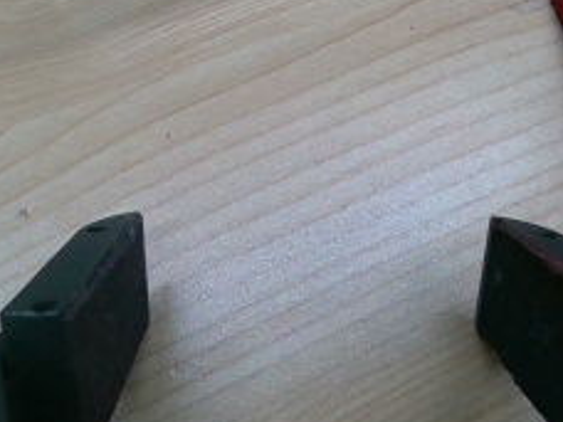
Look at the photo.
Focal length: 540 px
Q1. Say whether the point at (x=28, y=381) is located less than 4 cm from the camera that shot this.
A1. no

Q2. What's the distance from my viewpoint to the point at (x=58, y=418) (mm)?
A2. 69 mm

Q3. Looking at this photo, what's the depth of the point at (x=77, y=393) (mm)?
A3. 69 mm

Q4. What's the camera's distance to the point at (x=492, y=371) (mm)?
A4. 144 mm

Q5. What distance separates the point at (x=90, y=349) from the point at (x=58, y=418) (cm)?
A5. 1.0 cm

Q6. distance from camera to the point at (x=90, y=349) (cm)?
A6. 7.3 cm

